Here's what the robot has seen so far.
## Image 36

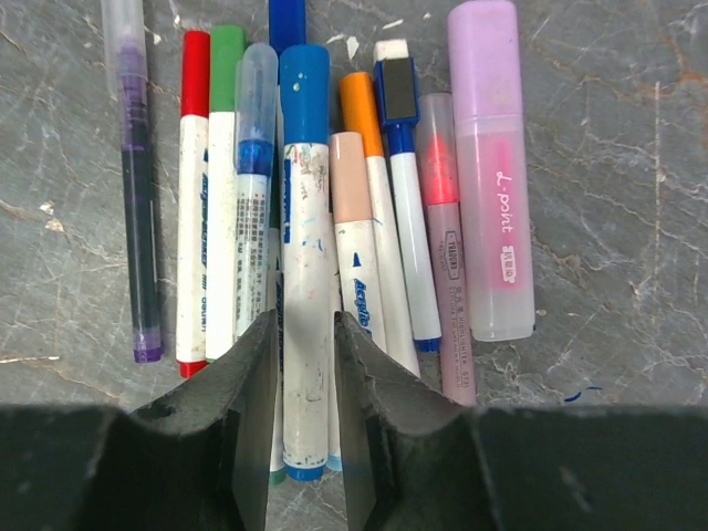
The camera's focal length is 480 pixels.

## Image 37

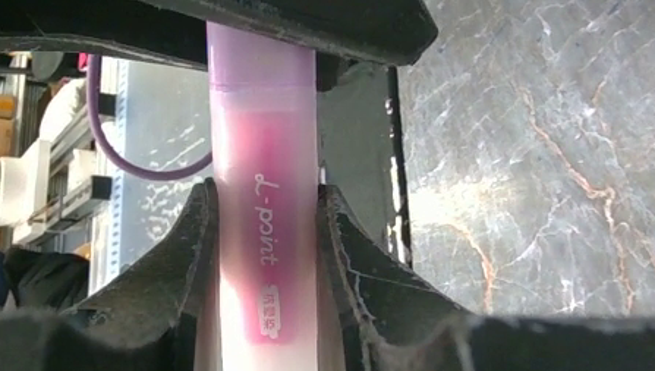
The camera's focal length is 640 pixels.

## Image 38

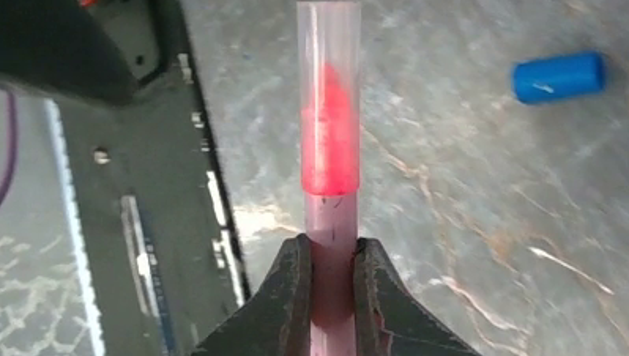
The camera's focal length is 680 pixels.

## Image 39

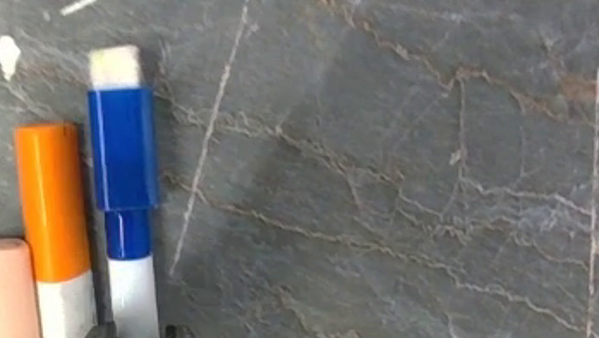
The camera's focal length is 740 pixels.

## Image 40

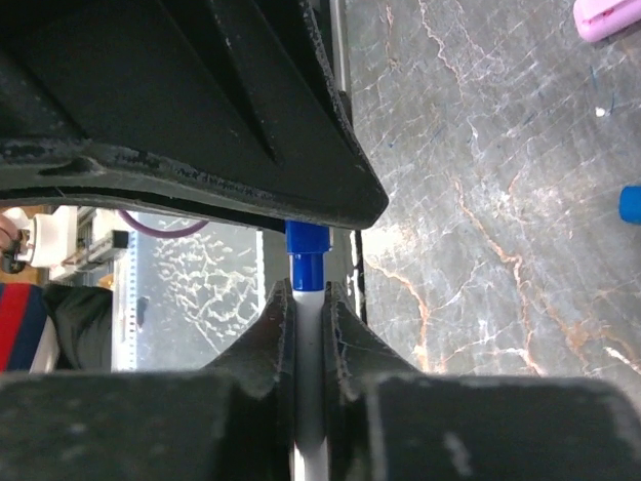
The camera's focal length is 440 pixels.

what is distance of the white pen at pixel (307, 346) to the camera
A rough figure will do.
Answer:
About 94 mm.
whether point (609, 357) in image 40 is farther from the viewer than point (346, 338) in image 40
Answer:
yep
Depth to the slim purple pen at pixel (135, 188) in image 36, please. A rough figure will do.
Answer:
The slim purple pen at pixel (135, 188) in image 36 sits about 163 mm away.
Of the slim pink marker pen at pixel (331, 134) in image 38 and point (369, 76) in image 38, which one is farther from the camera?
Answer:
The more distant is point (369, 76) in image 38.
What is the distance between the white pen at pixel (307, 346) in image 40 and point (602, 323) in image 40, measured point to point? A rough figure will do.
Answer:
About 169 mm apart.
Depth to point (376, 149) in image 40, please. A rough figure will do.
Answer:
Approximately 315 mm.
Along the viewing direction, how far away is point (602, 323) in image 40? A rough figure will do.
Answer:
About 200 mm.
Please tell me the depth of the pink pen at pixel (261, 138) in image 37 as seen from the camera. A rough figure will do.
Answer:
Its depth is about 130 mm.
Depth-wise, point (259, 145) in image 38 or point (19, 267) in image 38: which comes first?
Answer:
That would be point (259, 145) in image 38.
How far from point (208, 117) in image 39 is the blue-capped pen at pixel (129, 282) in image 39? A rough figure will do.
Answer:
Roughly 36 mm in a straight line.
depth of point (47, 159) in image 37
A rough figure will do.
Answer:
Close to 967 mm.
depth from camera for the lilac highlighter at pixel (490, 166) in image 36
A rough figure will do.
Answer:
167 mm.
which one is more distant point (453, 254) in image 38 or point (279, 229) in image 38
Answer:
Point (279, 229) in image 38 is further.
